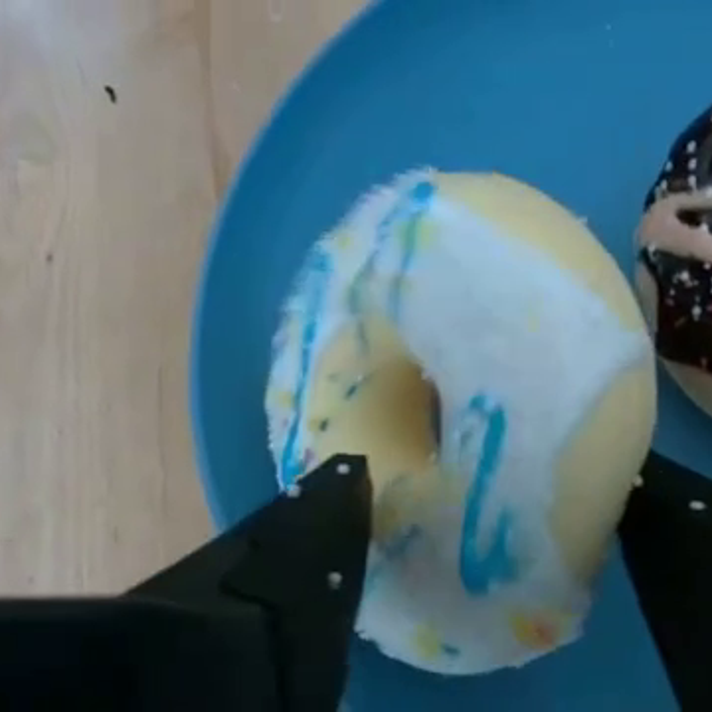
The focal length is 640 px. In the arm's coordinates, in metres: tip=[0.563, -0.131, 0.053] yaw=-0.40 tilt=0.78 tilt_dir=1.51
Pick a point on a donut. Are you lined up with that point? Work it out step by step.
Donut: pixel (461, 364)
Going straight down, the gripper lands at: (494, 469)
Offset right in the image ≈ 0.001 m
Offset up in the image ≈ 0.009 m
Image right, in the arm's axes = (cos(yaw), sin(yaw)) = (cos(-0.40), sin(-0.40)) = (0.921, -0.389)
Image up, in the arm's axes = (-sin(yaw), cos(yaw)) = (0.389, 0.921)
Move = offset right × image right + offset up × image up = 0.001 × (0.921, -0.389) + 0.009 × (0.389, 0.921) = (0.004, 0.008) m
Goal = tip + move = (0.563, -0.131) + (0.004, 0.008) = (0.567, -0.123) m
Length of the move = √(0.004² + 0.008²) = 0.009 m
Lined up (within 0.02 m)? 0.009 < 0.02, so yes
